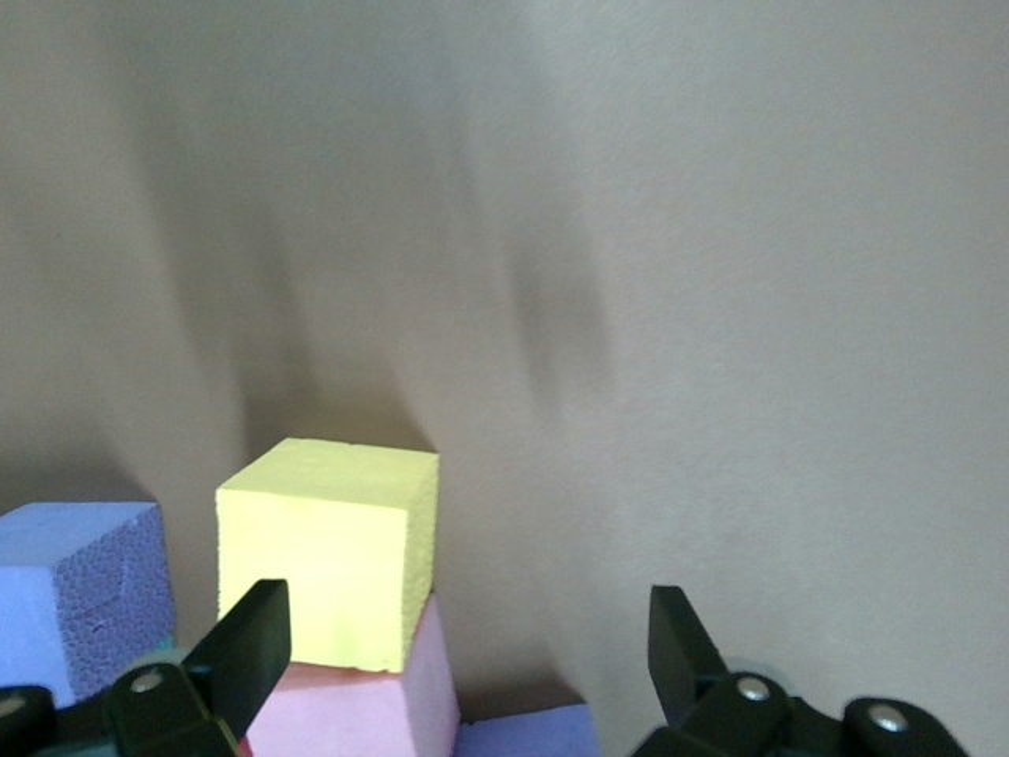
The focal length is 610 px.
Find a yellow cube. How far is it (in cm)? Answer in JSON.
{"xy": [327, 516], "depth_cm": 19.3}
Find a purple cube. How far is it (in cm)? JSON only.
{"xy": [85, 590], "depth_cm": 22.1}
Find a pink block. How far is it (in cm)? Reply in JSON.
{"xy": [323, 710], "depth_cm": 20.8}
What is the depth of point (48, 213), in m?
0.241
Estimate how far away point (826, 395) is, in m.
0.234
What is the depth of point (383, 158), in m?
0.228
